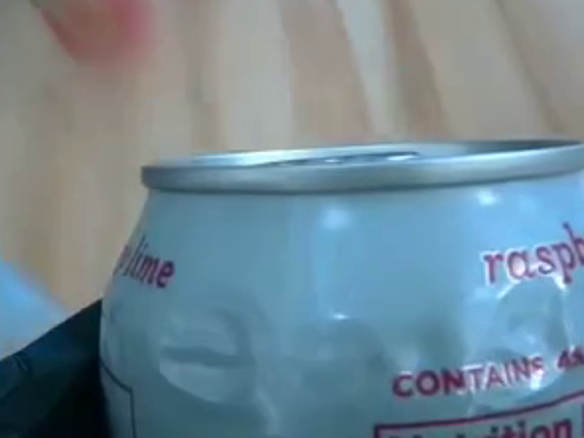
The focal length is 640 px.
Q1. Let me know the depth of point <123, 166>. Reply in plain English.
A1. The depth is 351 millimeters.

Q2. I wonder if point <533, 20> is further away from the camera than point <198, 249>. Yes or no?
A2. Yes.

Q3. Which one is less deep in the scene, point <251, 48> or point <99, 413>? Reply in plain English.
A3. Point <99, 413>.

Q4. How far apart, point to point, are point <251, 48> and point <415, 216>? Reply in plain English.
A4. My estimate is 335 millimeters.

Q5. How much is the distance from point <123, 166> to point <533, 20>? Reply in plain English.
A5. Around 244 millimeters.

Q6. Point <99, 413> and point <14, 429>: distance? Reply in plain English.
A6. About 15 millimeters, straight-line.

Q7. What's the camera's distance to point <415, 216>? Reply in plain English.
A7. 62 millimeters from the camera.

